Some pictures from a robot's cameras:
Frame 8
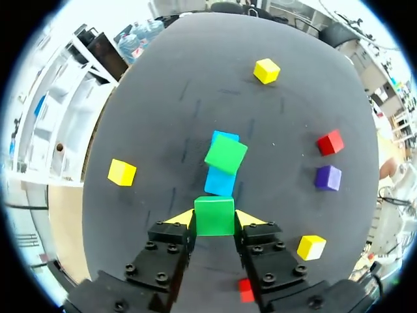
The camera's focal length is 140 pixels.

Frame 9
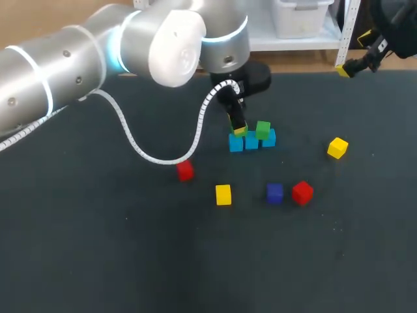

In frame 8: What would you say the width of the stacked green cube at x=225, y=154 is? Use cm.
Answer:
3.0 cm wide.
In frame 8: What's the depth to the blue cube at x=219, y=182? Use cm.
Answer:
The blue cube at x=219, y=182 sits about 14.7 cm away.
